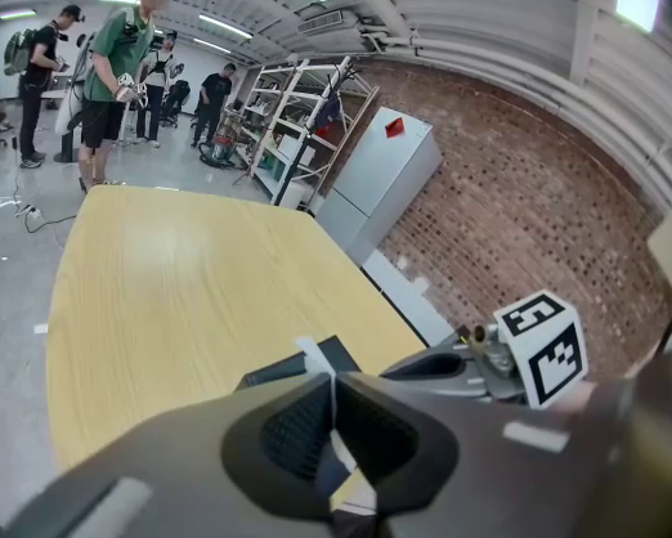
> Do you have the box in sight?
yes
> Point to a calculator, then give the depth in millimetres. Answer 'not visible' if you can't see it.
not visible
